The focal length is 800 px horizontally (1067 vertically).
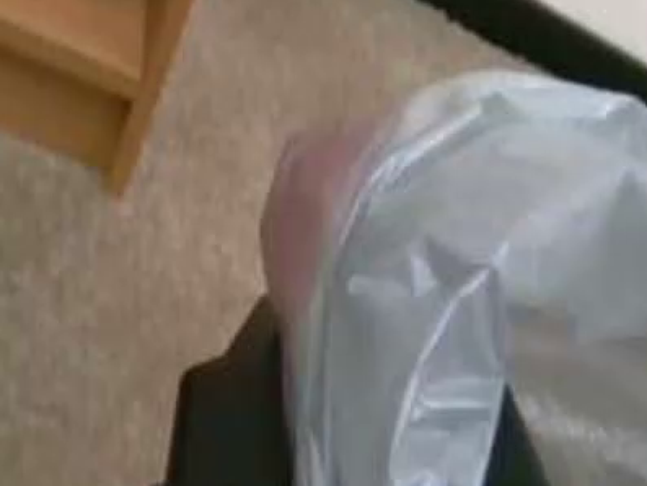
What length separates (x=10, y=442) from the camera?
371 millimetres

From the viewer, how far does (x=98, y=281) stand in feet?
1.45

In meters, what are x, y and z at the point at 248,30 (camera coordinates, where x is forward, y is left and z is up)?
(0.642, 0.061, 0.125)

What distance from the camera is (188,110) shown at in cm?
55.3

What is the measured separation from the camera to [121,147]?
1.504ft

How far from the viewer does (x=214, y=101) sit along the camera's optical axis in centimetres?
57.3

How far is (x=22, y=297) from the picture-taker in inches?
16.24

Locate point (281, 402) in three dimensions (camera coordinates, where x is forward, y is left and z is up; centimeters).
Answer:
(11.5, 0.6, -1.7)

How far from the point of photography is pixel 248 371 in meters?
0.12

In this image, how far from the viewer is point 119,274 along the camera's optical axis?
453mm

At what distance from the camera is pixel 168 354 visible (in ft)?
1.46
